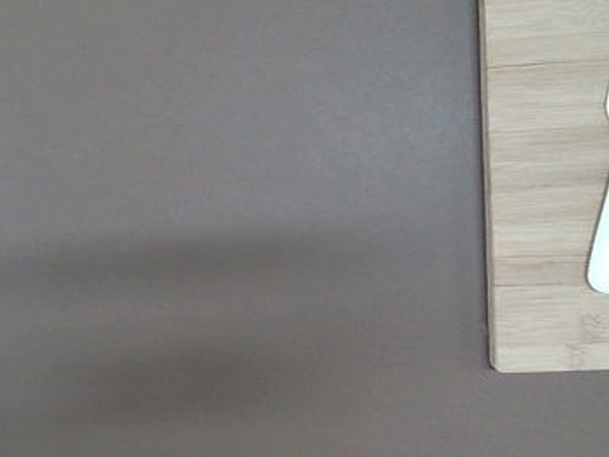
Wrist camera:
What distance separates pixel x=188, y=213 from the camera? No need to be exact. Tell me briefly.
Answer:
It's 44 cm away.
Depth estimate for pixel x=522, y=438, please. No need to be exact. Tell me briefly.
Answer:
The depth is 44 cm.
How far off is pixel x=415, y=127 from whoever took this picture? No need to be exact. Tell me briefly.
Answer:
Depth: 43 cm.
